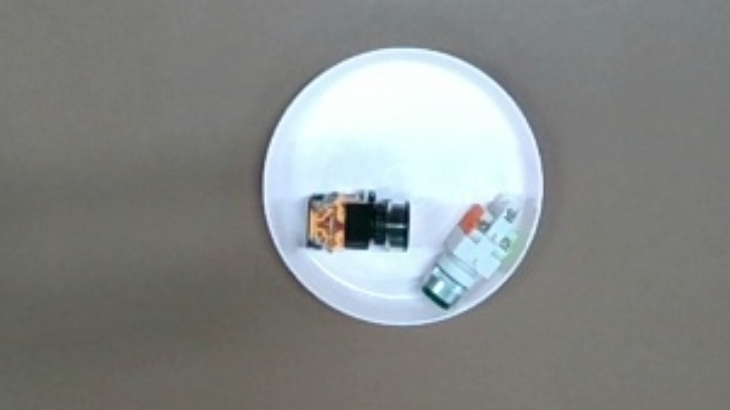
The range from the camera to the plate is sixty-three centimetres.
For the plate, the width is nineteen centimetres.
